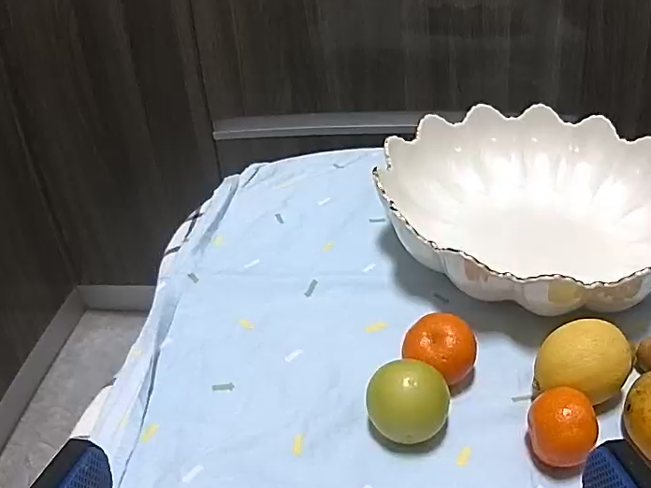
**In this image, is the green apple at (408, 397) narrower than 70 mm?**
Yep.

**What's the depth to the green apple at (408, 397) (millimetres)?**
303

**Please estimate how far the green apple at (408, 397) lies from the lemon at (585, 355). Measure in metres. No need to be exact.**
0.11

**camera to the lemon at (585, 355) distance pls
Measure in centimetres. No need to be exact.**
31

